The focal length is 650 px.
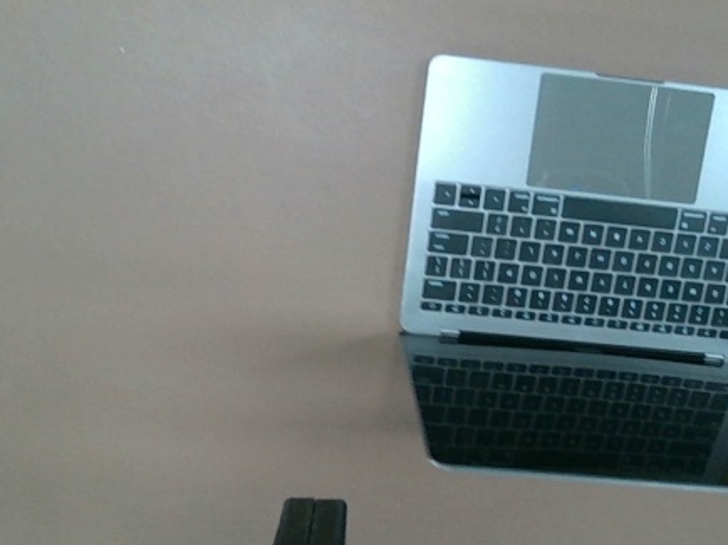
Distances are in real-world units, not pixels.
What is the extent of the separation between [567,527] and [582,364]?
0.530 feet

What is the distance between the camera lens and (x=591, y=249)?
50.9 cm

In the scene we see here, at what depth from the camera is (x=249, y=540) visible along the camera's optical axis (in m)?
0.539

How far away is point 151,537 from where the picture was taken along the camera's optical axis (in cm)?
53.5

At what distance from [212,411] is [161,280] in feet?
0.371

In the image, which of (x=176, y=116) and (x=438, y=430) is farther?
(x=176, y=116)

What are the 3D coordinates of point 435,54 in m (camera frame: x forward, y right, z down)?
(0.488, 0.053, -0.162)

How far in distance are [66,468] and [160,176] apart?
25.2cm

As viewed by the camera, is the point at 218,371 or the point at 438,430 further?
the point at 218,371

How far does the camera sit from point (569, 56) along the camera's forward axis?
493mm

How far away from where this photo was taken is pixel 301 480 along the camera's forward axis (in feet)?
1.750

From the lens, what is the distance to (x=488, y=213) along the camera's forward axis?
501 millimetres

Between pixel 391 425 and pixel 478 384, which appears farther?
pixel 391 425

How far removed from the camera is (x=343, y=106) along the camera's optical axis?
49.1cm

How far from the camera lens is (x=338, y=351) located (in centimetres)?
51.9

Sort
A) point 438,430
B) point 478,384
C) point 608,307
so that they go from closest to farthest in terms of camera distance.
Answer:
point 438,430 → point 478,384 → point 608,307

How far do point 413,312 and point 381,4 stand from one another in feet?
0.760

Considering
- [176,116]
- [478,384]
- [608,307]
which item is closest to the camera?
[478,384]

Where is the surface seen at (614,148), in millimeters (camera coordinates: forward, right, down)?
(498, 190, -94)

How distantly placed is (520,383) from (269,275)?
206 mm

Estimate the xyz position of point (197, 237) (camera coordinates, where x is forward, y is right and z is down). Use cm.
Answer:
(50.0, -12.9, -2.7)

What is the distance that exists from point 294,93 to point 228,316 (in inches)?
7.02

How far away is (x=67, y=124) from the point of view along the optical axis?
483mm
